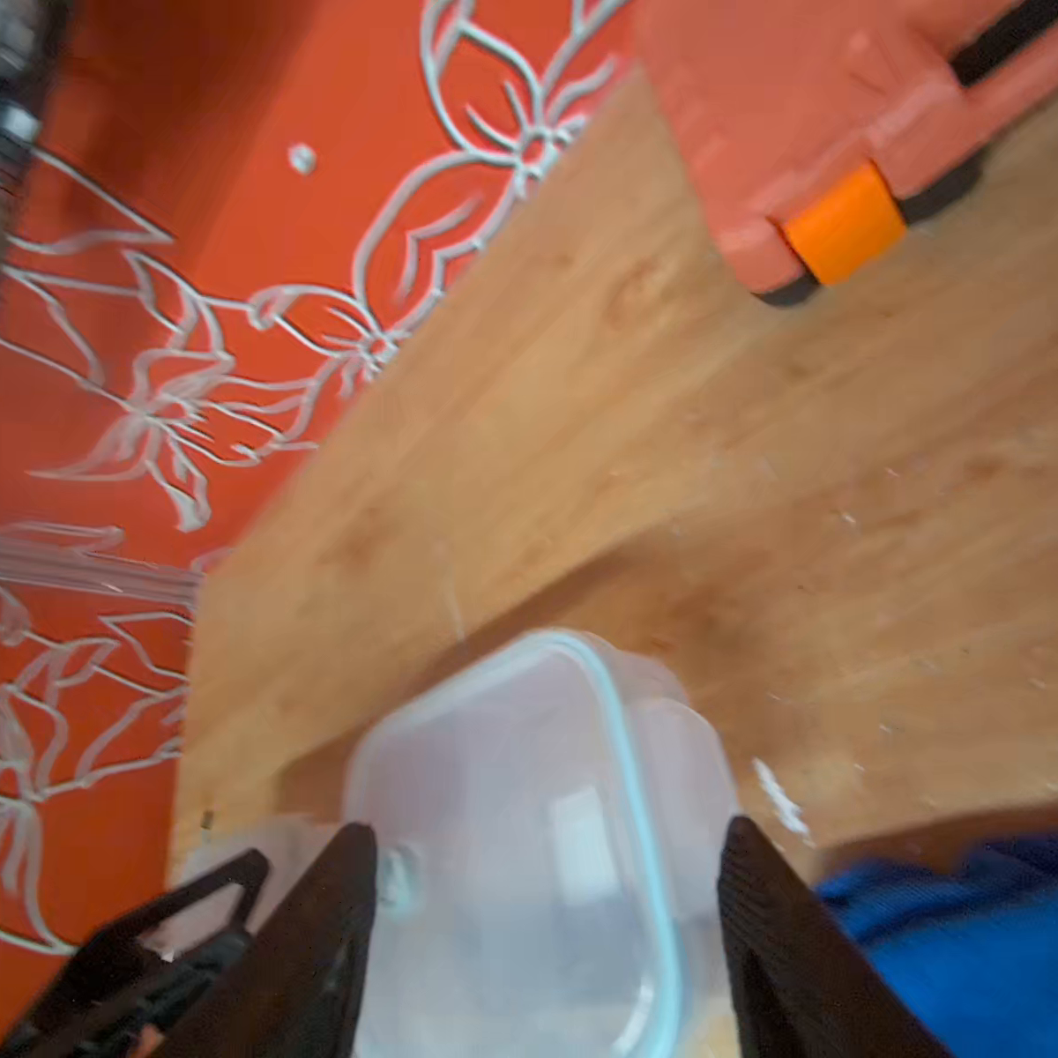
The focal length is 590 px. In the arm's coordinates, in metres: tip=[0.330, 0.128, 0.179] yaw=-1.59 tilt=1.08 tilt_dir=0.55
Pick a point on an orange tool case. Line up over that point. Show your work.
Orange tool case: pixel (834, 108)
Spot straight below the gripper: (894, 812)
Gap right in the image ≈ 0.040 m (as if seen from straight overhead; perspective puts the point's pixel left of the landing spot)
Gap up in the image ≈ 0.230 m
Image right, in the arm's axes = (cos(yaw), sin(yaw)) = (cos(-1.59), sin(-1.59)) = (-0.019, -1.000)
Image up, in the arm's axes = (-sin(yaw), cos(yaw)) = (1.000, -0.019)
Move = gap right × image right + gap up × image up = 0.040 × (-0.019, -1.000) + 0.230 × (1.000, -0.019) = (0.229, -0.044) m
New position = tip + move = (0.330, 0.128) + (0.229, -0.044) = (0.559, 0.084) m
Distance to move = √(0.229² + (-0.044)²) = 0.233 m
Lined up already (within 0.02 m)? 0.233 ≥ 0.02, so no
